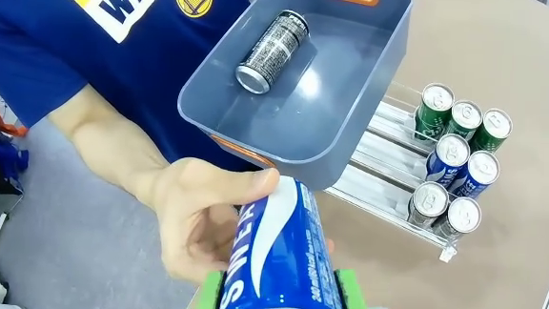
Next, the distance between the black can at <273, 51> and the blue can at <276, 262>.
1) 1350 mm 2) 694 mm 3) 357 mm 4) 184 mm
3
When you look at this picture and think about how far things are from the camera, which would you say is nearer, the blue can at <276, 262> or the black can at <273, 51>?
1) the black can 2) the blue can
2
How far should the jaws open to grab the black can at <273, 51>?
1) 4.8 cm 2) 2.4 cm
1
